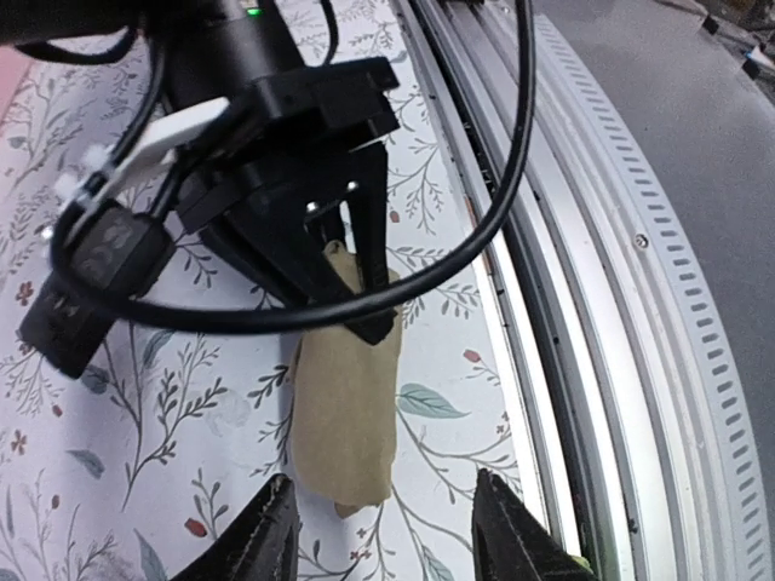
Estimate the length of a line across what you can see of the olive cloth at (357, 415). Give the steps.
True span ≈ 4.1 cm
Opposite edges: (293, 412), (395, 417)
Span in the image = √((395 - 293)² + (417 - 412)²) = 102 px
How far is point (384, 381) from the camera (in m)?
0.17
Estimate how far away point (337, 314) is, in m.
0.08
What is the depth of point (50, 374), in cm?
17.4
